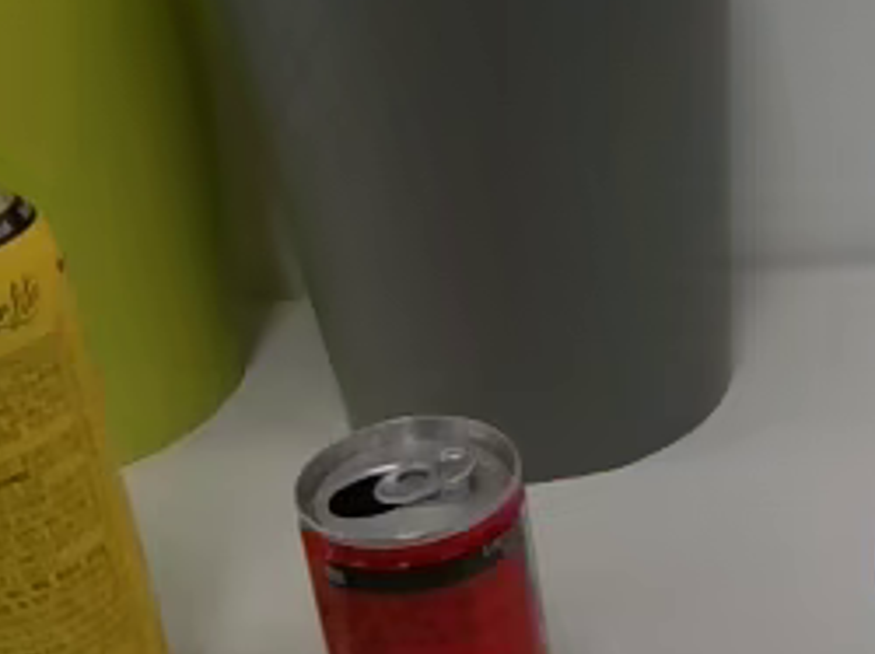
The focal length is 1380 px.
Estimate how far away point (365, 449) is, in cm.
33.2
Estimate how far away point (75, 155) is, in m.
0.506
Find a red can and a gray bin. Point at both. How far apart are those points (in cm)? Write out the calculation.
Red can: at (421, 578), depth ≈ 29.4 cm
Gray bin: at (498, 106), depth ≈ 43.6 cm
Gap across the image ≈ 10.9 cm
Depth gap = 43.6 - 29.4 = 14.2 cm
Total distance = √(gap across the image² + depth gap²) = √(10.9² + 14.2²) = 17.9 cm
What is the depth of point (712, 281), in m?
0.499
